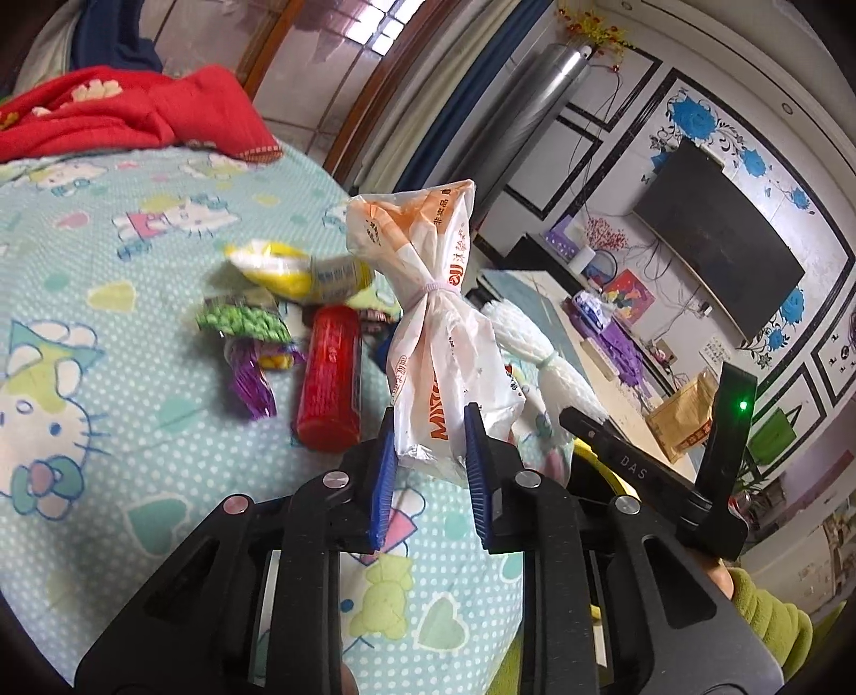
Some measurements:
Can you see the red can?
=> Yes
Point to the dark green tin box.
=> Not in the image
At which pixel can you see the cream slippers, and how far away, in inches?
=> Cream slippers not visible
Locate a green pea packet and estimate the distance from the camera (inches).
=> (241, 321), 5.5 inches
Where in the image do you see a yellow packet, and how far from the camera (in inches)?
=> (279, 270), 8.0 inches
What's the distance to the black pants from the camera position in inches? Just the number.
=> Not in this picture
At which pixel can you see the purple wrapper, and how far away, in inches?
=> (249, 380), 4.9 inches
